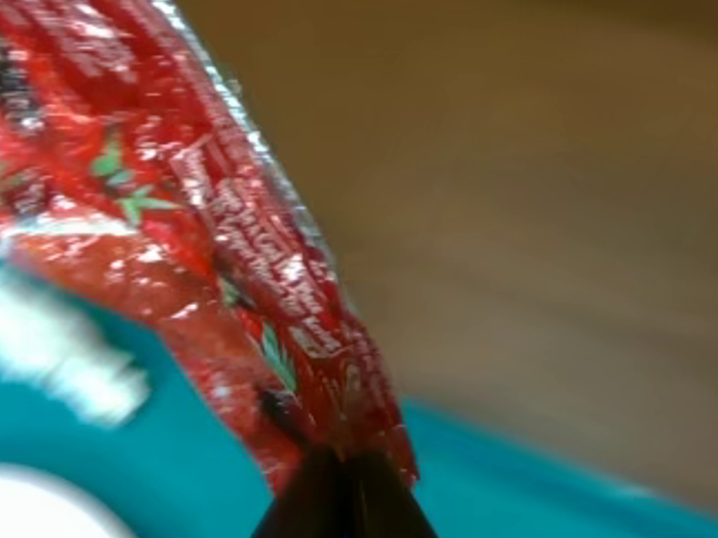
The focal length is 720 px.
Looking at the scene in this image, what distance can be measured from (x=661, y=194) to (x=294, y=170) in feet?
0.582

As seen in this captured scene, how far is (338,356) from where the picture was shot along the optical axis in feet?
0.375

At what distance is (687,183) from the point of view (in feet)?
1.132

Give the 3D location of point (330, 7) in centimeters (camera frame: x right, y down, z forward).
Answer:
(-1.6, -14.5, 39.0)

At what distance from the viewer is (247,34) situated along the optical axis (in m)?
0.387

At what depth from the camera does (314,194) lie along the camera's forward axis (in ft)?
1.163

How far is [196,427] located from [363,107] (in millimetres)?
176

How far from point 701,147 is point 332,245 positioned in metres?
0.186

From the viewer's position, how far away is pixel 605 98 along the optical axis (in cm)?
36.2

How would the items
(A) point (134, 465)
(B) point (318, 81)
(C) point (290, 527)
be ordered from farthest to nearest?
(B) point (318, 81) > (A) point (134, 465) > (C) point (290, 527)

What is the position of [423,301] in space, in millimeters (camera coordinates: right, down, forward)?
(29, 14, 335)

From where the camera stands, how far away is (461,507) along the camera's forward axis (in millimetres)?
303

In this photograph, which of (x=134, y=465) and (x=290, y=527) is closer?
(x=290, y=527)

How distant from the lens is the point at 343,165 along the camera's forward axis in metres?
0.359

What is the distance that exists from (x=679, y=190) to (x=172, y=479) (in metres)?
0.267

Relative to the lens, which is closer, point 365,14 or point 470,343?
point 470,343

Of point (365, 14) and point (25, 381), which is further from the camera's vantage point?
point (365, 14)

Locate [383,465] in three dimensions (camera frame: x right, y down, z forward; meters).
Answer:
(0.003, 0.023, 0.086)

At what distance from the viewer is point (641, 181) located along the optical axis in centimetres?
34.7

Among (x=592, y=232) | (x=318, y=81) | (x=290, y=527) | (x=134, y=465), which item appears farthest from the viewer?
(x=318, y=81)

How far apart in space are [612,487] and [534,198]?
13.2cm

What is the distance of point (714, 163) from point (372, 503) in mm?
328

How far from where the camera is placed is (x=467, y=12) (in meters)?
0.383
